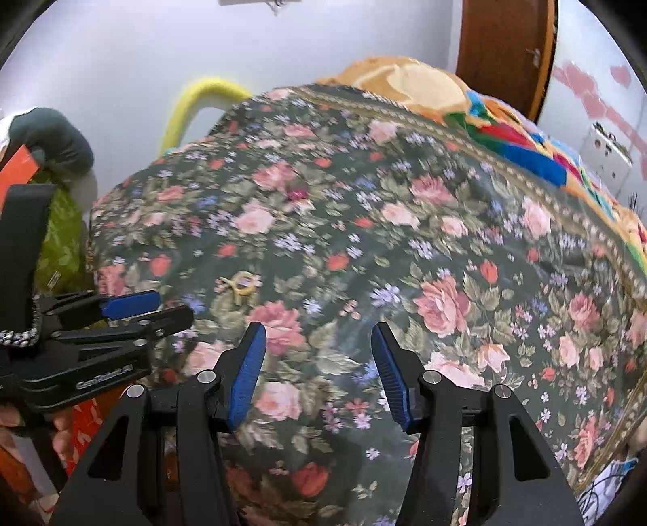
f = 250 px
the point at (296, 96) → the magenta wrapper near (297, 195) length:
31 centimetres
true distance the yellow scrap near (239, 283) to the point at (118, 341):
15 centimetres
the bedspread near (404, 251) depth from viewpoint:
25 centimetres
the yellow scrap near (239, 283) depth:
24 centimetres
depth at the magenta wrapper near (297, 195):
32 centimetres
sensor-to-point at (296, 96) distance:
45 centimetres
